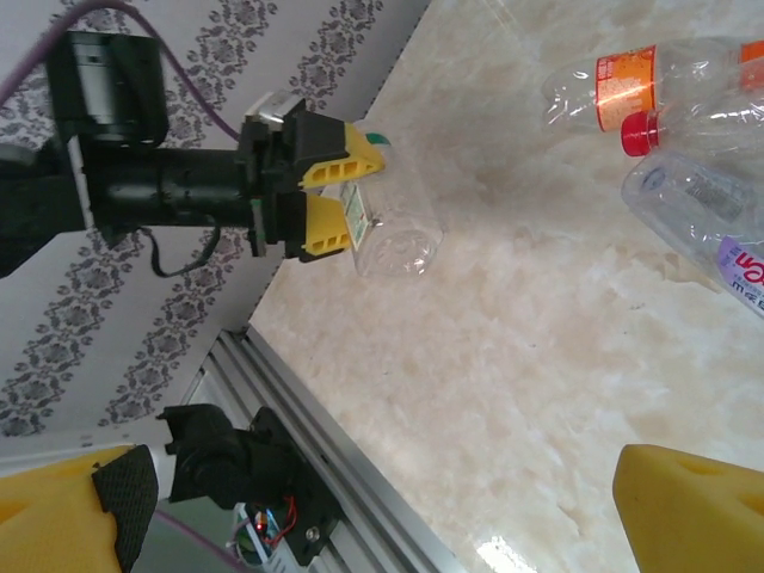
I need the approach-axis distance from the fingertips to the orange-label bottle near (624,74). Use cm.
32 cm.

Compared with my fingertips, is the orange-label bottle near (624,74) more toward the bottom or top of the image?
Top.

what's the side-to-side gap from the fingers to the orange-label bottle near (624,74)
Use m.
Right: 0.19 m.

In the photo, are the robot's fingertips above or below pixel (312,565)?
Above.

